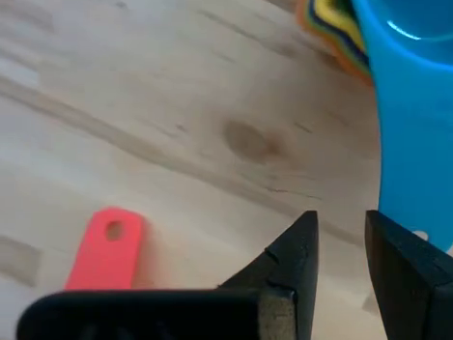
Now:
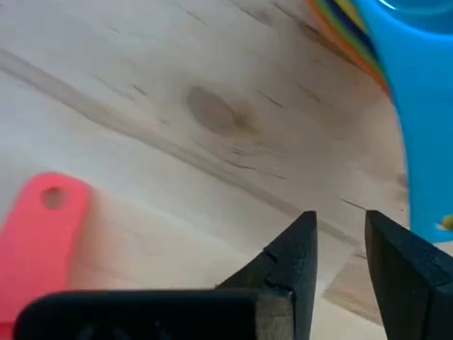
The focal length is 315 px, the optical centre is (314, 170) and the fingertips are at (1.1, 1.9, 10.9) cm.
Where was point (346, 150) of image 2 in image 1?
[374, 167]
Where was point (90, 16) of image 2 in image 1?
[136, 67]
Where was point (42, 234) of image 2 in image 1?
[107, 263]
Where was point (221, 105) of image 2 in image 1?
[255, 135]
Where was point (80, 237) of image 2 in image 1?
[139, 264]
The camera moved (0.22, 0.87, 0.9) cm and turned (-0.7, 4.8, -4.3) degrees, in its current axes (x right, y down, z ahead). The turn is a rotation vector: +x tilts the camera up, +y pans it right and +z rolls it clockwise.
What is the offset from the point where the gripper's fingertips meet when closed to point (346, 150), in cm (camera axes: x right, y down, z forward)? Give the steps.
Same point in image 1: (374, 167)
Lens distortion: small
Without the rotation = (374, 167) rotated by (0.7, -4.8, 4.3) degrees = (347, 167)
Parallax in y = 167 - 150 = 17 px
Pixels from centre = 167 - 170 = -3 px
Depth = (focal length · move down - pixels from centre · move ahead) / parallax = (315 · 0.87 - (-3) · 0.9) / 17 = (274.05 - (-2.7)) / 17 = 276.75 / 17 = 16.3 cm
Right of the camera = (x - centre x) · depth / focal length = (346 - 314) · 16.3 / 315 = 1.7 cm
Down from the camera = (y - centre y) · depth / focal length = (150 - 170) · 16.3 / 315 = -1.0 cm
Offset = (right, down, depth) - fingertips = (1.7, -1.0, 16.3) - (1.1, 1.9, 10.9) = (0.6, -2.9, 5.4) cm
Would the fingertips close on that exact spot? no
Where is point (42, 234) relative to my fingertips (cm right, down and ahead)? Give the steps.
Same point in image 1: (107, 263)
Lens distortion: small
Without the rotation = (107, 263) rotated by (0.7, -4.8, 4.3) degrees = (61, 247)
Parallax in x = 61 - 42 = 19 px
Pixels from centre = 61 - 314 = -253 px
Depth = (focal length · move right - pixels from centre · move ahead) / parallax = (315 · 0.22 - (-253) · 0.9) / 19 = (69.3 - (-227.7)) / 19 = 297 / 19 = 15.6 cm
Right of the camera ≈ -13.7 cm
Down from the camera ≈ 3.2 cm
Offset = (right, down, depth) - fingertips = (-13.7, 3.2, 15.6) - (1.1, 1.9, 10.9) = (-14.8, 1.3, 4.7) cm
Would the fingertips close on that exact spot? no
